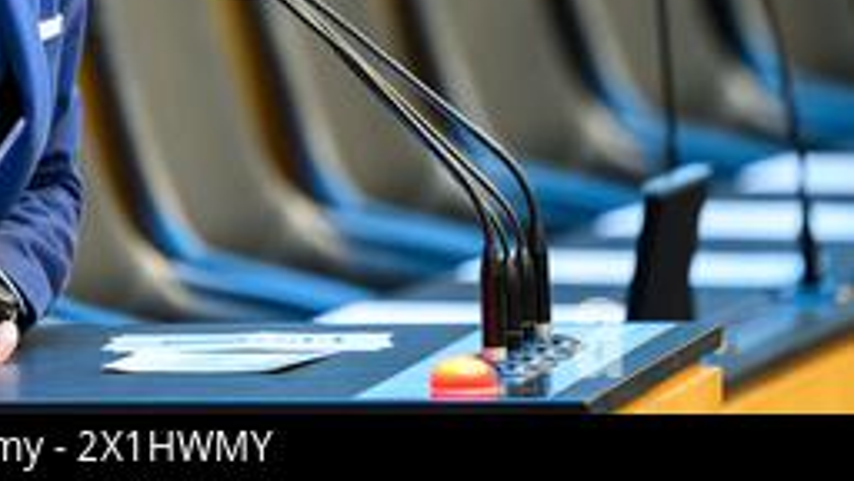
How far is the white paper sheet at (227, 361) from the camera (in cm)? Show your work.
Edges: (107, 362), (314, 362)
Physical span ≈ 16.2 cm
Span in pixels = 314 - 107 = 207 px
Focal length ≈ 7560 px
Depth = focal length * physical span / span in pixels = 7560 * 16.2 / 207 = 591.7 cm
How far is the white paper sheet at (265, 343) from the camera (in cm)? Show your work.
Edges: (106, 342), (393, 342)
Physical span ≈ 23.3 cm
Span in pixels = 393 - 106 = 287 px
Depth = focal length * physical span / span in pixels = 7560 * 23.3 / 287 = 613.8 cm
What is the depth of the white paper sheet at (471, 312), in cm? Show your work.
Edges: (324, 314), (623, 310)
Physical span ≈ 33.8 cm
Span in pixels = sqrt((623 - 324)^2 + (314 - 310)^2) = 299 px
Depth = focal length * physical span / span in pixels = 7560 * 33.8 / 299 = 854.6 cm
